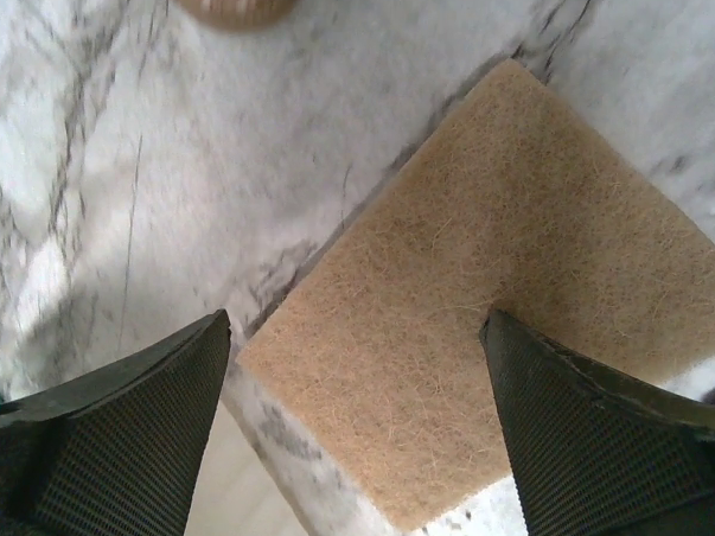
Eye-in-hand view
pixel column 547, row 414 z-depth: 10 cm
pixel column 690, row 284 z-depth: 13 cm
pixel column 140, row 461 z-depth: 9 cm
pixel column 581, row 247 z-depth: 14 cm
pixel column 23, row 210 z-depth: 23 cm
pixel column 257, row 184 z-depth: 18 cm
